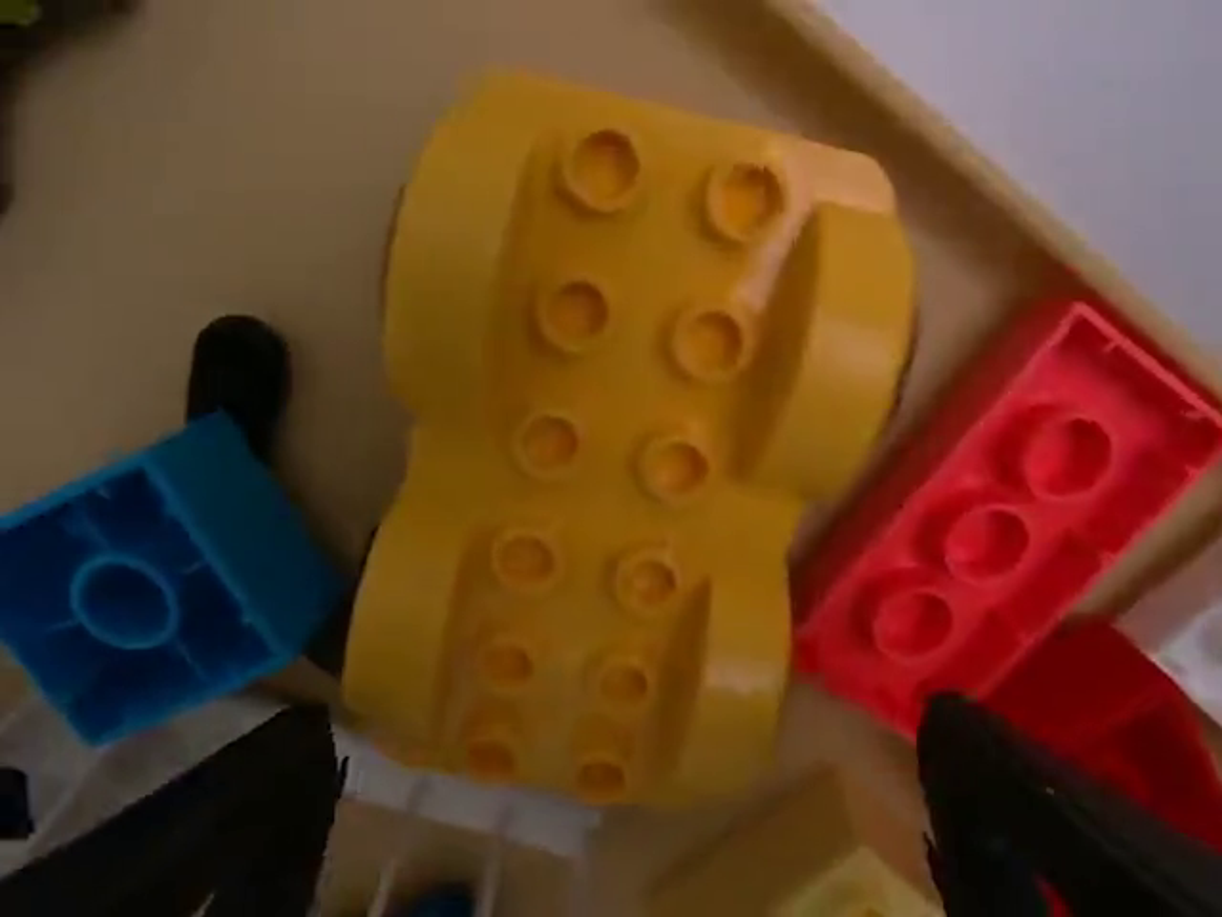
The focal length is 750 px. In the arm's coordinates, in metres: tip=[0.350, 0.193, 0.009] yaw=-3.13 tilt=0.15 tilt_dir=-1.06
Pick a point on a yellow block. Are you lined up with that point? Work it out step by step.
Yellow block: pixel (652, 304)
Spot straight below the gripper: (634, 700)
Error right in the picture ~ 0.002 m
Error up in the picture ~ 0.053 m
Picture right, in the arm's axes = (cos(yaw), sin(yaw)) = (cos(-3.13), sin(-3.13)) = (-1.000, -0.012)
Picture up, in the arm's axes = (-sin(yaw), cos(yaw)) = (0.012, -1.000)
Move = error right * picture right + error up * picture up = 0.002 * (-1.000, -0.012) + 0.053 * (0.012, -1.000) = (-0.001, -0.053) m
New position = tip + move = (0.350, 0.193) + (-0.001, -0.053) = (0.349, 0.140) m
Distance to move = sqrt((-0.001)**2 + (-0.053)**2) = 0.053 m
Lined up (within 0.02 m)? 0.053 >= 0.02, so no
